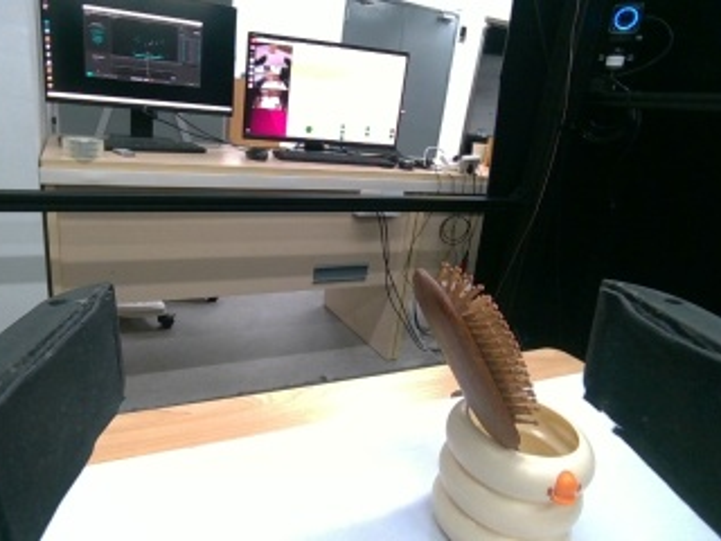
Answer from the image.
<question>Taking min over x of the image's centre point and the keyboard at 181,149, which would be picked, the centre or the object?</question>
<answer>The object.</answer>
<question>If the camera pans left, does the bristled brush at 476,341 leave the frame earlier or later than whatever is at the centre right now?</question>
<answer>Earlier.</answer>
